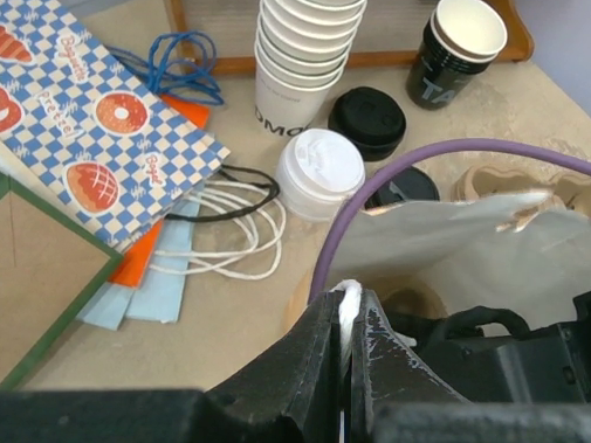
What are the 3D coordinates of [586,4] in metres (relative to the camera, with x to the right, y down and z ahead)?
(0.419, -0.315, 0.663)

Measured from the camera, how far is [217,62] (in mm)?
578

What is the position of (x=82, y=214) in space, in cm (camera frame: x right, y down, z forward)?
(-18.1, -0.6, 46.9)

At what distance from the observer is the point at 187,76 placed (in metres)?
0.558

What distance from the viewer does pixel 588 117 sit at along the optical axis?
703 millimetres

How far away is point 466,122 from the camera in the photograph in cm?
64.8

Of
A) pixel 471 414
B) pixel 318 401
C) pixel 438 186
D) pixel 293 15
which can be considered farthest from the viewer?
pixel 438 186

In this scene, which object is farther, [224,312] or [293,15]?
[224,312]

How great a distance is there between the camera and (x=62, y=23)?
0.533m

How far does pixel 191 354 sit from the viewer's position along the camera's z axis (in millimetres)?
468

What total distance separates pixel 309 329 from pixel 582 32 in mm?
781

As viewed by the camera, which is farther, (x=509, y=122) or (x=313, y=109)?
(x=509, y=122)

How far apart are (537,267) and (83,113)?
0.425m

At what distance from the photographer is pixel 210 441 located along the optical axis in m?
0.038

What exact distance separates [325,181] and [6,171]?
0.278 metres

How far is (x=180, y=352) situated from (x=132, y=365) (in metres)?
0.039

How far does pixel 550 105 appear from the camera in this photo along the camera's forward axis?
0.698 m

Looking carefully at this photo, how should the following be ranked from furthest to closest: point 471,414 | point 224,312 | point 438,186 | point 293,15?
point 438,186, point 224,312, point 293,15, point 471,414

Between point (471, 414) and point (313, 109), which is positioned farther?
point (313, 109)

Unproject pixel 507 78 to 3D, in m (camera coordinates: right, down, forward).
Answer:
(0.312, -0.211, 0.700)

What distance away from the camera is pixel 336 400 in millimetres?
99

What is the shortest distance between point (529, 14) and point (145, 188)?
0.638m

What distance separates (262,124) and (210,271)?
0.174 metres
